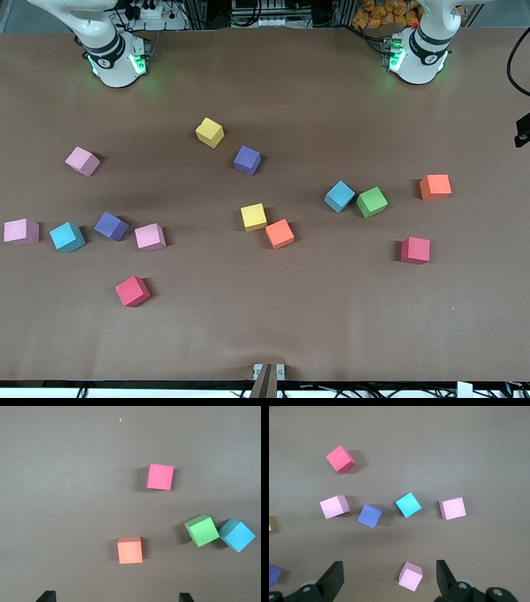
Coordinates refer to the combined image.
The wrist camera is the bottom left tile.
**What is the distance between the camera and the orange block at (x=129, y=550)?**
561 mm.

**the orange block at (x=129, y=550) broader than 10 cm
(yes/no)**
No.

